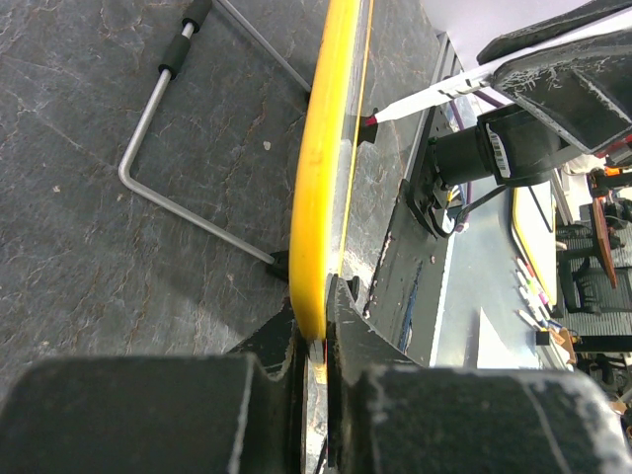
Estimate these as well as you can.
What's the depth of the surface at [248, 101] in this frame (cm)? 26.3 centimetres.
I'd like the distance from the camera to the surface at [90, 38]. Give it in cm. 18.7 centimetres.
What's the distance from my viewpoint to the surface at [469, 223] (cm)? 56.8 centimetres.
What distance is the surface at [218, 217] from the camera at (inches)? 8.9 inches.
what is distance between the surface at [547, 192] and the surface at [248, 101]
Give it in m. 0.989 metres.
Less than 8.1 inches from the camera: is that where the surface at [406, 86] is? No.
